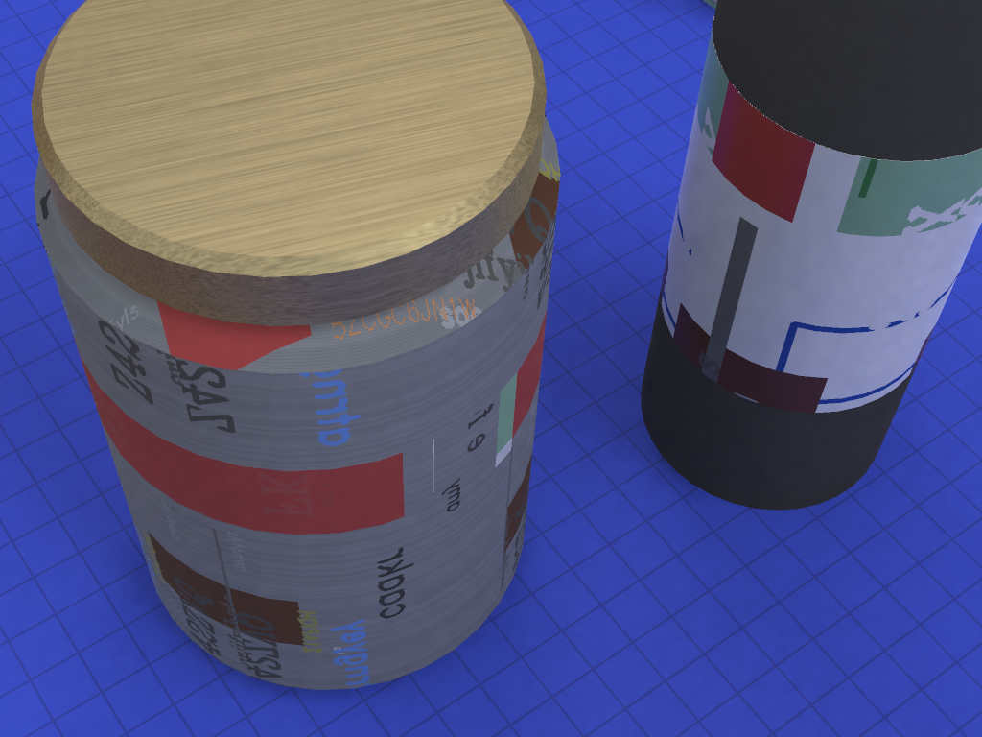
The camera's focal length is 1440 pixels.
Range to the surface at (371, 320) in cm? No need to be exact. ~21 centimeters
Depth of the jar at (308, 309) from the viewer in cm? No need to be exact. ~21 centimeters
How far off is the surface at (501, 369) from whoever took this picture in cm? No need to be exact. ~24 centimeters
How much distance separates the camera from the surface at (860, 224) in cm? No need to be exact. ~26 centimeters
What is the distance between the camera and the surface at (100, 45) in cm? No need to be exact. ~23 centimeters
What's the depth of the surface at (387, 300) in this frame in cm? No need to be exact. ~21 centimeters
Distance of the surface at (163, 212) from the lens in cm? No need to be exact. ~20 centimeters
